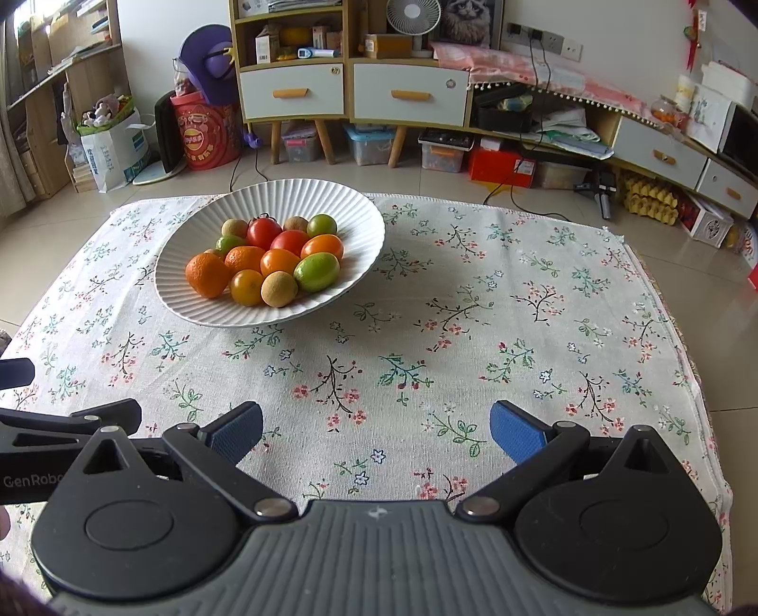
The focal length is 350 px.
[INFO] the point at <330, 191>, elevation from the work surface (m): 0.041
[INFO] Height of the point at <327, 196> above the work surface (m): 0.037
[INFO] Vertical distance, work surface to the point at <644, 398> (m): 0.000
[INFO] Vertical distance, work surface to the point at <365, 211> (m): 0.040
